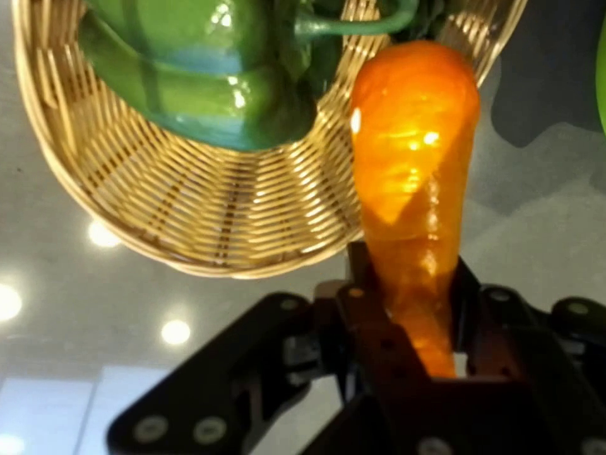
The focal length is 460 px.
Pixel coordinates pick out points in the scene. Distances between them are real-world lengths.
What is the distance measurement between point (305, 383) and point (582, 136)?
237 millimetres

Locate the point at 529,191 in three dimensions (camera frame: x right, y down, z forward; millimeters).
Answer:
(142, -22, 285)

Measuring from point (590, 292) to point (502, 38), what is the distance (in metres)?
0.257

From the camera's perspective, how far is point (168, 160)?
0.221m

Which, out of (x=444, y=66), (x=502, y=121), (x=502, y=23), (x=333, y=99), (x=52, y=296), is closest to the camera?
(x=444, y=66)

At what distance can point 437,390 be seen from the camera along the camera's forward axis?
8.2cm

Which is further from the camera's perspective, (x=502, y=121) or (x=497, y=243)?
(x=497, y=243)

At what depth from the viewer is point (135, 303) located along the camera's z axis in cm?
29.9

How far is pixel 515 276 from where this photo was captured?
0.326 metres

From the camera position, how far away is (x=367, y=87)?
5.41 inches

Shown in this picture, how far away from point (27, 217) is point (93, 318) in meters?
0.079

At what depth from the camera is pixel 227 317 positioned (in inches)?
12.40

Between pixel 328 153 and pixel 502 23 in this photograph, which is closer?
pixel 502 23

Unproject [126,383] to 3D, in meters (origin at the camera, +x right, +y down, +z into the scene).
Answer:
(-0.127, 0.112, 0.339)

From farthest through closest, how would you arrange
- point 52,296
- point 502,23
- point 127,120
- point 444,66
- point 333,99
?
point 52,296, point 333,99, point 127,120, point 502,23, point 444,66

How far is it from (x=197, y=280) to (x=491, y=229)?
193 mm

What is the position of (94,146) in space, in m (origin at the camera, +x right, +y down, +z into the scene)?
(-0.084, -0.033, 0.192)

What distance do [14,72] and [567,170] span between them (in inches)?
11.88

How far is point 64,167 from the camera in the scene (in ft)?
0.590

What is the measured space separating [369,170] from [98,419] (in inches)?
12.67

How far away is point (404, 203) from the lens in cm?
13.7

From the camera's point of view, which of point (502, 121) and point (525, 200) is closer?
point (502, 121)

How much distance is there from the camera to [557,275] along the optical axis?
1.083ft
